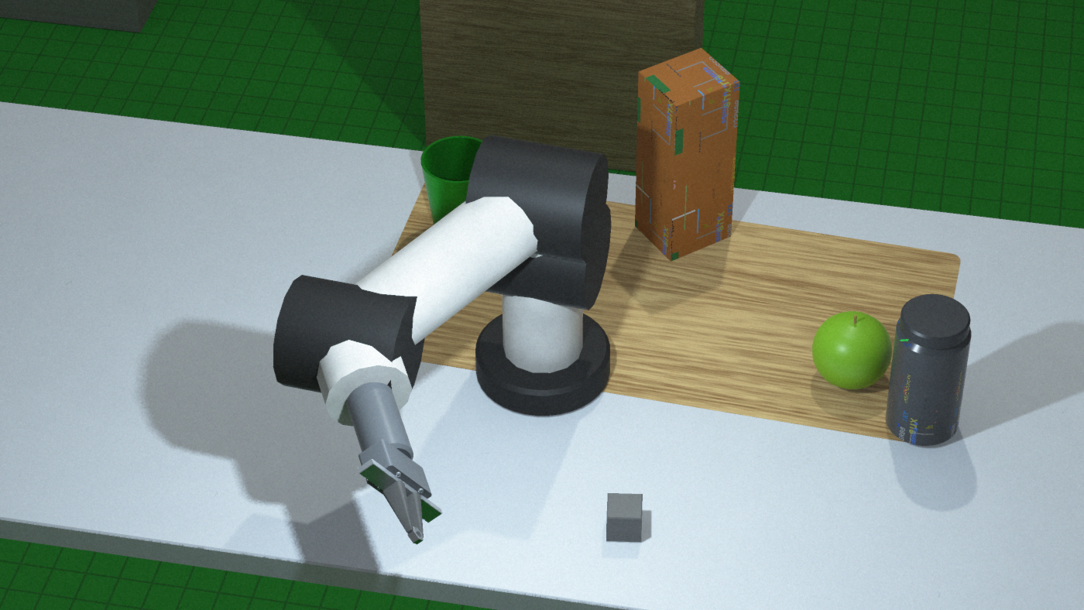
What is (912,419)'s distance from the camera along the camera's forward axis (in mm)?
2390

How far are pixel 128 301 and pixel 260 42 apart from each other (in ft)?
6.53

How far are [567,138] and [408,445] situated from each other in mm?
2093

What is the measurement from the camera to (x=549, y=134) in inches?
165.67

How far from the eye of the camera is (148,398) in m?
2.48

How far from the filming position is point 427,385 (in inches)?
97.85

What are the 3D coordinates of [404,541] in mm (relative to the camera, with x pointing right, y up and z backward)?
(-128, -221, -2328)

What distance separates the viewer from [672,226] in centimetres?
259.2

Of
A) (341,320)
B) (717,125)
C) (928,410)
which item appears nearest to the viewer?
(341,320)

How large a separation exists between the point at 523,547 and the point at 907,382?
398 millimetres

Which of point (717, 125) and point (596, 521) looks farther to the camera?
point (717, 125)

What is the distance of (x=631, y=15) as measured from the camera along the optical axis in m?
4.01

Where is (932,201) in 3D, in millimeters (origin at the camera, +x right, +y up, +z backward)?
(652, 173, -4165)

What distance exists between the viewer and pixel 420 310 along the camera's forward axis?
2.25m

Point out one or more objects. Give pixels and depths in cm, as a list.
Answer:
- box (686, 153): 253.7 cm
- block (624, 517): 230.4 cm

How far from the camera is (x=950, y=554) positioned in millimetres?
2311

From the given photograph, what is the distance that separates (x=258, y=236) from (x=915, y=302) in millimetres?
725

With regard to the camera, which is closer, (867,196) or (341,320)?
(341,320)
